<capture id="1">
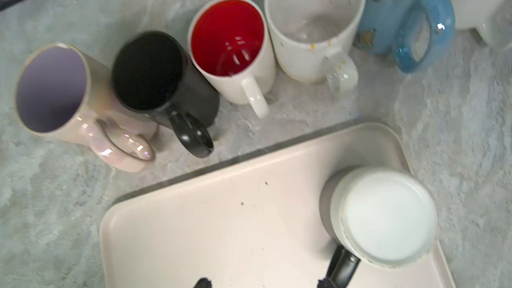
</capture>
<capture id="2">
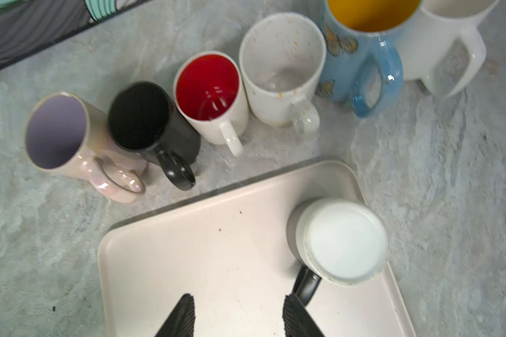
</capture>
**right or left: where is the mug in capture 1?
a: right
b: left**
b: left

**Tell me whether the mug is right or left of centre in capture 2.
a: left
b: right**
a: left

